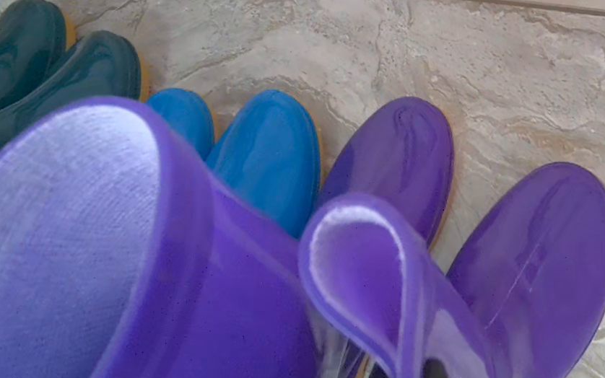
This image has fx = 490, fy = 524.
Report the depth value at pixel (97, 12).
Somewhere near 50.4 cm.
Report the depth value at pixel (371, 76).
Somewhere near 38.5 cm.
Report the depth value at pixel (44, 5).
Somewhere near 48.1 cm.
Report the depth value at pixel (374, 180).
Somewhere near 33.0 cm.
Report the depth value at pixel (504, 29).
Somewhere near 34.9 cm.
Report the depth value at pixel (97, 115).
Somewhere near 11.5 cm.
